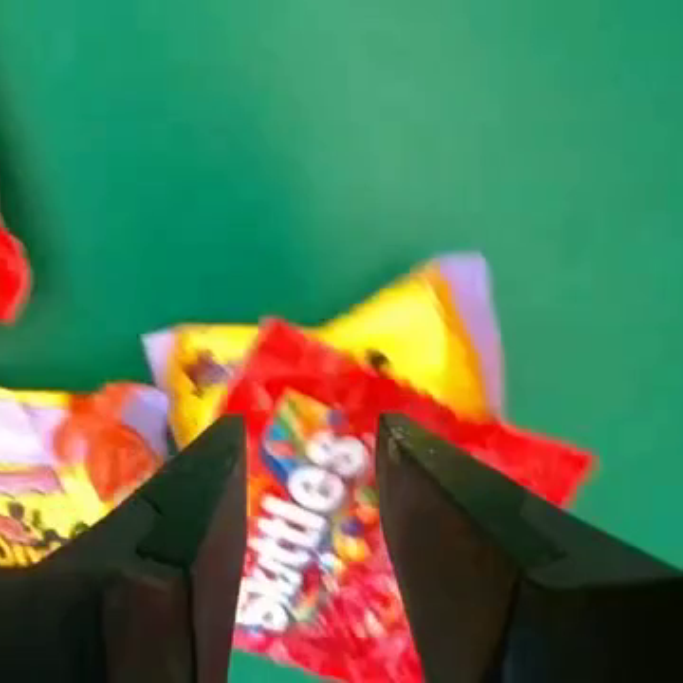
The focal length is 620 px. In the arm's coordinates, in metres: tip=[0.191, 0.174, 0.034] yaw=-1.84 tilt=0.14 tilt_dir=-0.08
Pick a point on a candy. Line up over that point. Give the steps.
Candy: at (327, 482)
Spot straight below the gripper: (313, 420)
Error right in the image ≈ 0.003 m
Error up in the image ≈ -0.013 m
Image right, in the arm's axes = (cos(yaw), sin(yaw)) = (cos(-1.84), sin(-1.84)) = (-0.266, -0.964)
Image up, in the arm's axes = (-sin(yaw), cos(yaw)) = (0.964, -0.266)
Move = error right × image right + error up × image up = 0.003 × (-0.266, -0.964) + (-0.013) × (0.964, -0.266) = (-0.013, 0.001) m
Target = tip + move = (0.191, 0.174) + (-0.013, 0.001) = (0.178, 0.175) m
Length of the move = √((-0.013)² + 0.001²) = 0.013 m
Lined up before moving (within 0.02 m)? 0.013 < 0.02, so yes
